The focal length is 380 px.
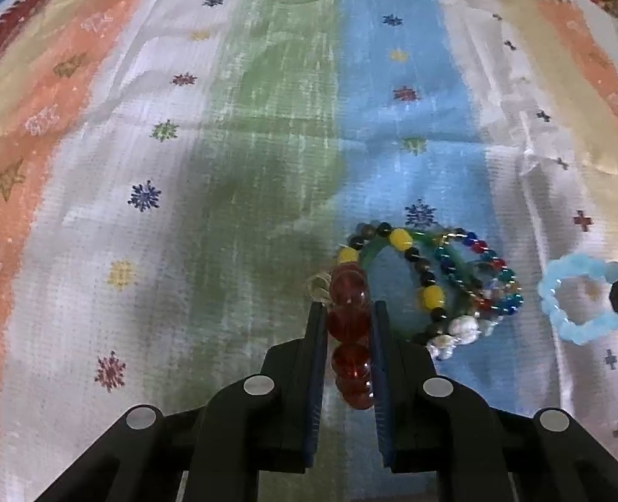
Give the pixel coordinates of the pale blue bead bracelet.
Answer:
(579,307)

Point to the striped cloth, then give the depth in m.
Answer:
(279, 93), 0.287 m

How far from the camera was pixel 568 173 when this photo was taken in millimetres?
272

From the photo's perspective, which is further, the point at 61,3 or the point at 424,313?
the point at 61,3

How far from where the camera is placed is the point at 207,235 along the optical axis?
0.233 metres

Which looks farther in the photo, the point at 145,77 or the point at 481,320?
the point at 145,77

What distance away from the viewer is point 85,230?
223mm

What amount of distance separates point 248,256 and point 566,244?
234mm

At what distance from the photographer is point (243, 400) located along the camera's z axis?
0.074 m

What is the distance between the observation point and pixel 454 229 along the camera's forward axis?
239 millimetres

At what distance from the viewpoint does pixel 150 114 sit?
0.877 feet

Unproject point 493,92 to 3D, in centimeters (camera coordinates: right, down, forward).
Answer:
(17.3, -14.8, 30.6)

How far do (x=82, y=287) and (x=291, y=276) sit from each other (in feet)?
0.436

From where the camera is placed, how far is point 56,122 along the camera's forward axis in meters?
0.257

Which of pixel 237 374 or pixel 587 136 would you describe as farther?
pixel 587 136

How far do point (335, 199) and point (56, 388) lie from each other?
0.717 feet

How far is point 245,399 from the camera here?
0.074m

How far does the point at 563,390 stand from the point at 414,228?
0.155 m

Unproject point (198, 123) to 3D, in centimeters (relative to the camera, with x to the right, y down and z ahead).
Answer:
(-8.6, -9.5, 26.9)
